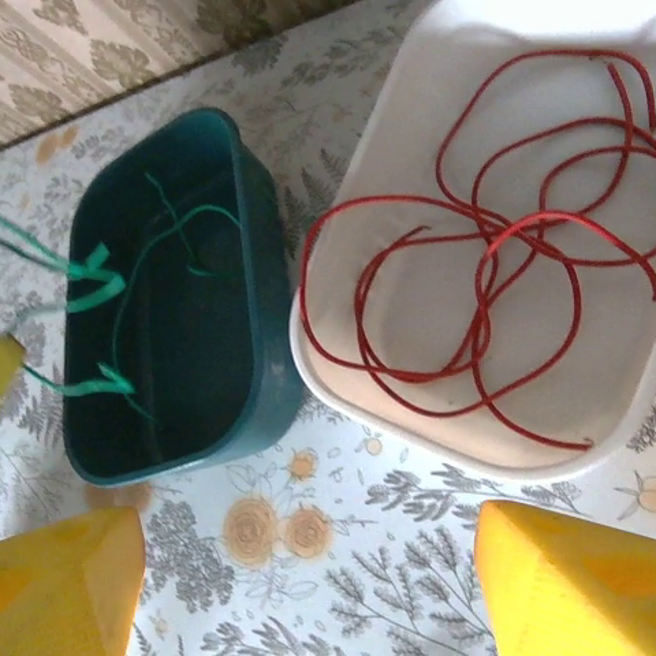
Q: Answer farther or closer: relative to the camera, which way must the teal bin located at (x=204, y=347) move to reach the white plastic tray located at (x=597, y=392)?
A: closer
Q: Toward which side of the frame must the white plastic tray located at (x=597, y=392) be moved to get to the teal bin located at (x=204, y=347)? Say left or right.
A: left
